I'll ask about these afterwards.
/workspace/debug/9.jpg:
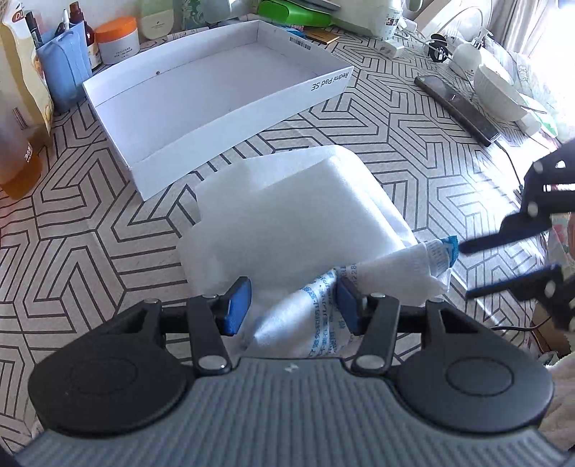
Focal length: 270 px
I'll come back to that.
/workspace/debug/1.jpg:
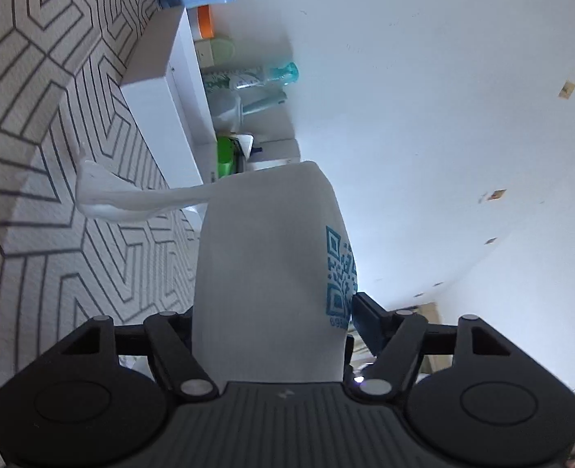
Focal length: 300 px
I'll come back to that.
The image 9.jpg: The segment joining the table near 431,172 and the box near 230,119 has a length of 21.8cm.
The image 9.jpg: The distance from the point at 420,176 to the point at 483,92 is 33.6cm.
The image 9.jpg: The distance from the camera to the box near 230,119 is 20.3cm.
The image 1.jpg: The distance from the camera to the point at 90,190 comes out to 14.0cm.
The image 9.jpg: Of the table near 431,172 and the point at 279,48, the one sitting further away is the point at 279,48.
